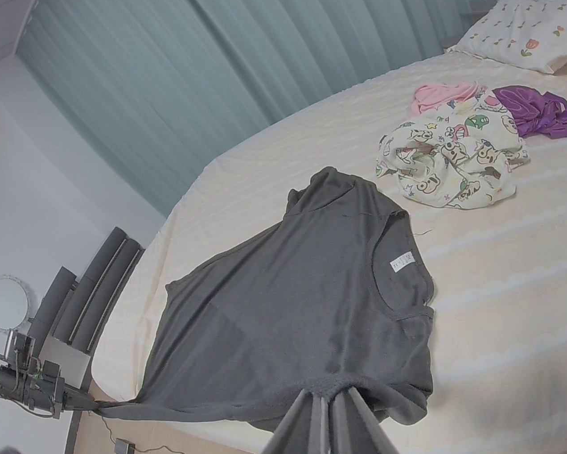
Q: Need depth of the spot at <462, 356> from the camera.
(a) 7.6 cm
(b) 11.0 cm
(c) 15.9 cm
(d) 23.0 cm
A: c
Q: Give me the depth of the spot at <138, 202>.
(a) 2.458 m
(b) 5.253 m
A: a
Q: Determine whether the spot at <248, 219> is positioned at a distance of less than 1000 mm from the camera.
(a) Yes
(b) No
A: a
